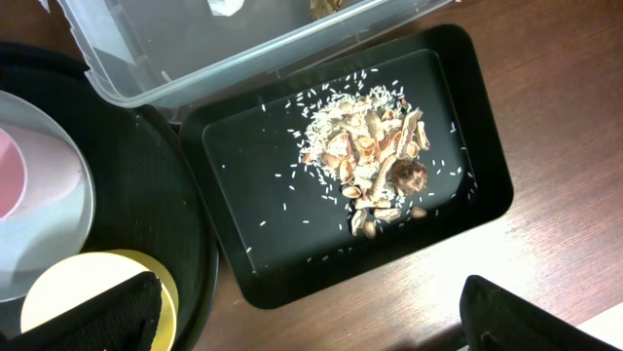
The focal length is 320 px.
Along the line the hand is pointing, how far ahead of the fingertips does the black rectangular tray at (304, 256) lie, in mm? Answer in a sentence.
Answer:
Moving straight along its axis, the tool tip reaches the level of the black rectangular tray at (304, 256) after 185 millimetres.
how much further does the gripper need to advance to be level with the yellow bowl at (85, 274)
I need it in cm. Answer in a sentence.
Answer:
Along where the gripper points, the separation between its tips and the yellow bowl at (85, 274) is 12.6 centimetres.
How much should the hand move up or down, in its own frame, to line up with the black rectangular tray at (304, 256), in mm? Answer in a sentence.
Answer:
The up/down move of the end effector in its own frame that lines it up with the black rectangular tray at (304, 256) is 137 millimetres down.
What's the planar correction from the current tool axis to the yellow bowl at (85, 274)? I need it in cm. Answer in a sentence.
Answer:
To line the gripper up with the yellow bowl at (85, 274) in its own frame, it should move 18.4 centimetres left and 10.9 centimetres down.
